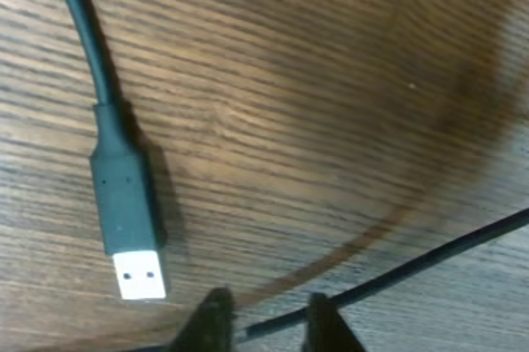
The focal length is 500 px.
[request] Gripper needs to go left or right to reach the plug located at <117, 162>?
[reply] left
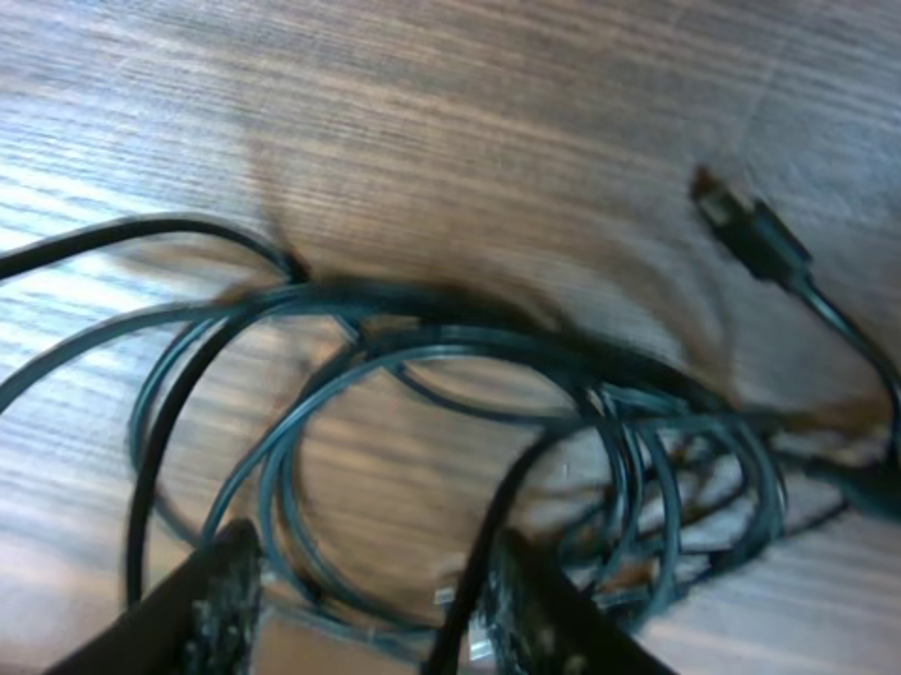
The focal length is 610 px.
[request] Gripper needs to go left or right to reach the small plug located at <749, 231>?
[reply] right
